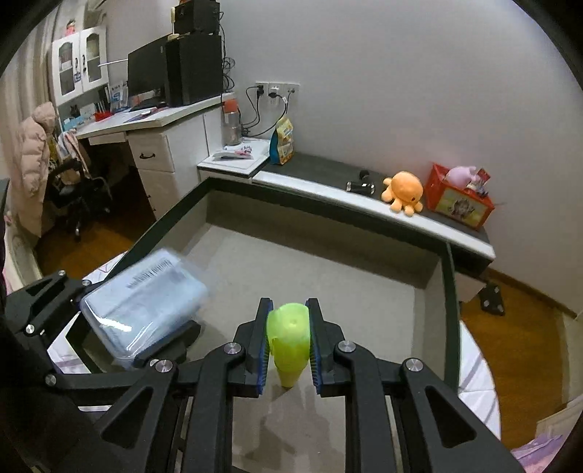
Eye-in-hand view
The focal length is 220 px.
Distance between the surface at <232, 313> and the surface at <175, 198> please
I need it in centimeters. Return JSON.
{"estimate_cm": 95.4}
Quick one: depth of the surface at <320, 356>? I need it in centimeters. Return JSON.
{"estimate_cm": 7.2}
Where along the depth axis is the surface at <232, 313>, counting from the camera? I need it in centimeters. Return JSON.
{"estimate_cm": 18.8}
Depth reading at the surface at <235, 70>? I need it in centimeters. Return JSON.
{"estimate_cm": 89.6}
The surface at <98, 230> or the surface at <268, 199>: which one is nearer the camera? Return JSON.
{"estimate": "surface at <268, 199>"}
